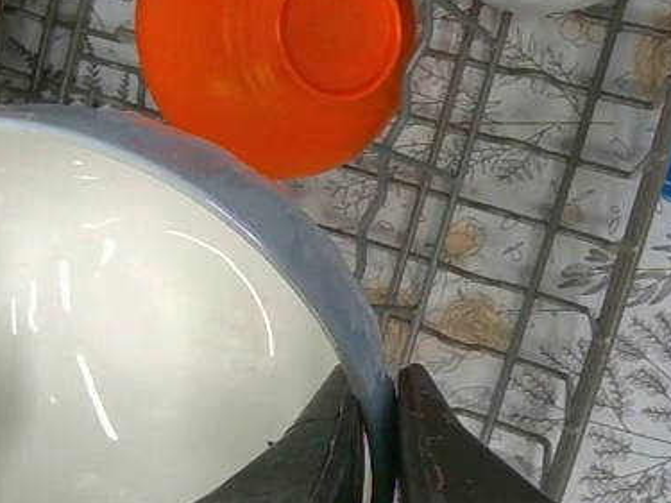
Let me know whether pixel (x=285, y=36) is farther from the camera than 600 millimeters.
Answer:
Nope.
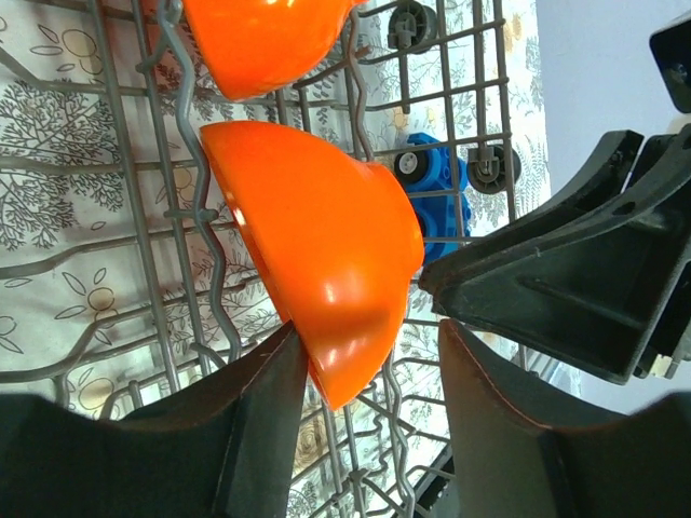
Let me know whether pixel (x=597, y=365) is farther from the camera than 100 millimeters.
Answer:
Yep.
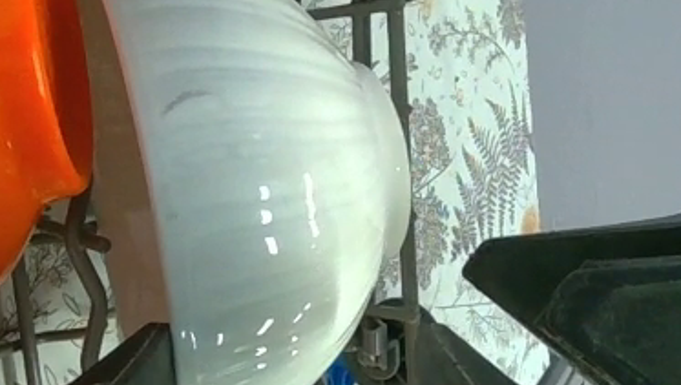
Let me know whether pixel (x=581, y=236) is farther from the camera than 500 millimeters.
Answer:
Nope.
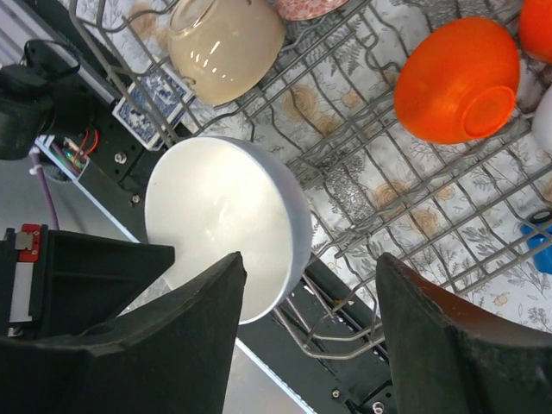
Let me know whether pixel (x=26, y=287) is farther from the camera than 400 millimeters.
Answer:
Nope.
